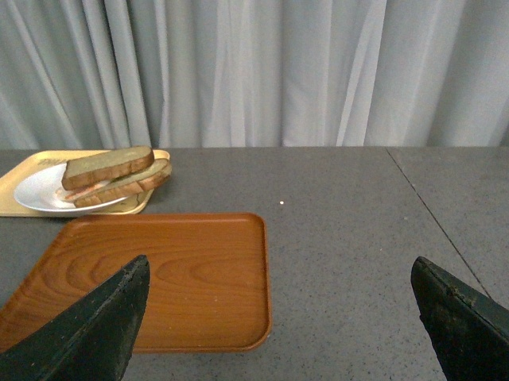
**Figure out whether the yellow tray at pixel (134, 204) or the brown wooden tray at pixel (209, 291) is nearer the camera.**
The brown wooden tray is closest.

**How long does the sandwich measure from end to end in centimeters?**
Somewhere around 16.6 centimetres.

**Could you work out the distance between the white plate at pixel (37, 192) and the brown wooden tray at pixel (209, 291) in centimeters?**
~37.4 centimetres

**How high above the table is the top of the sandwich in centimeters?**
It reaches 8.4 centimetres.

